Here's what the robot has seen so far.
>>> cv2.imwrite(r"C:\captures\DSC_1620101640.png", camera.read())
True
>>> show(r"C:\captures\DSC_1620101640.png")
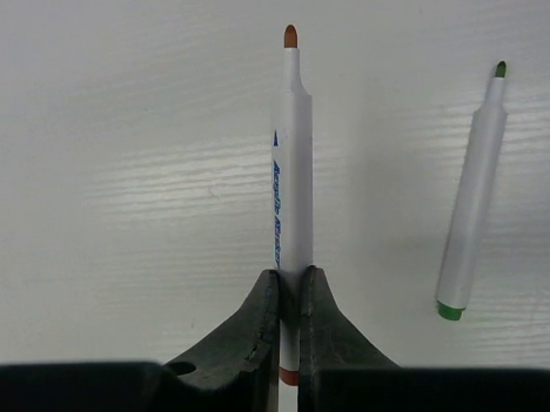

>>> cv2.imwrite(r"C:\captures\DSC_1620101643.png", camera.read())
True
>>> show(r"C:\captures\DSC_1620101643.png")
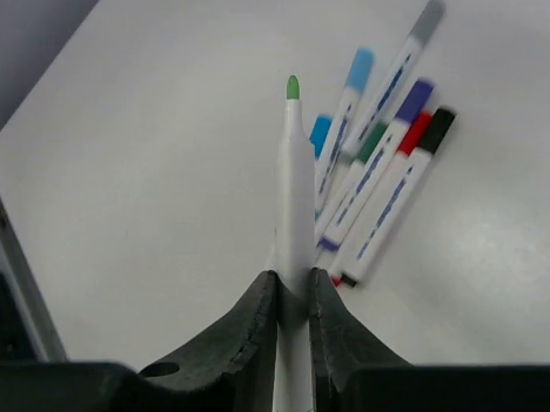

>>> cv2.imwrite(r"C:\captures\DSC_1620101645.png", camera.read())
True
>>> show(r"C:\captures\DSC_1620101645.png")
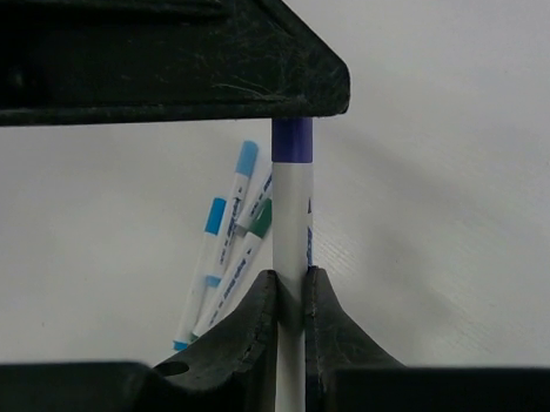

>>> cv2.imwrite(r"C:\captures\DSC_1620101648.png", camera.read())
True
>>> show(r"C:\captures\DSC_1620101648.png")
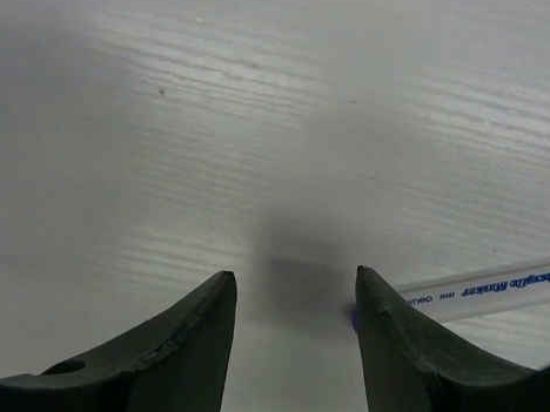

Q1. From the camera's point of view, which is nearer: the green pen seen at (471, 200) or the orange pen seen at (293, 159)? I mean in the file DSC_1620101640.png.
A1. The orange pen.

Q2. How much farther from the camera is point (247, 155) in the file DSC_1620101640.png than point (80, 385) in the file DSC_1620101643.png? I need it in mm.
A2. 189 millimetres.

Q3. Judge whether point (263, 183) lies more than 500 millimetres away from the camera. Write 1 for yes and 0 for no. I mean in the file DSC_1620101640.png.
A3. 0

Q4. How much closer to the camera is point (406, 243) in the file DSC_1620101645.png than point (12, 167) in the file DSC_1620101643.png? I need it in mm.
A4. 211 millimetres.

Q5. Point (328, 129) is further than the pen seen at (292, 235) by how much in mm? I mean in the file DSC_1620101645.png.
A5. 230 millimetres.

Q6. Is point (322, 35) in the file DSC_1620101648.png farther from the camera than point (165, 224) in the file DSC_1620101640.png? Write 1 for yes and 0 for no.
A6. 0

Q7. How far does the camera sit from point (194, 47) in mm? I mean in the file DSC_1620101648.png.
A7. 163 millimetres.

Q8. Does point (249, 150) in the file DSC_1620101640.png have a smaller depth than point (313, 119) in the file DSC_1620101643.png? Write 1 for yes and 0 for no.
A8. 1

